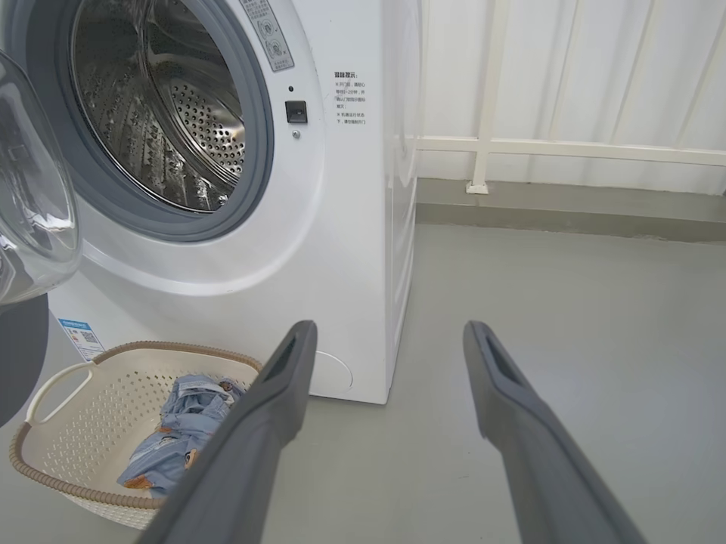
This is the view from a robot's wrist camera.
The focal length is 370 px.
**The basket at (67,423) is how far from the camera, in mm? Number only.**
490

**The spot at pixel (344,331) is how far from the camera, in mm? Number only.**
489

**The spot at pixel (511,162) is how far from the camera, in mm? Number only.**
1132

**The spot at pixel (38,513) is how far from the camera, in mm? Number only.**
476

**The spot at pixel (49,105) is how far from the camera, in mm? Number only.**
432

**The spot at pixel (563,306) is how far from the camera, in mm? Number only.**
768

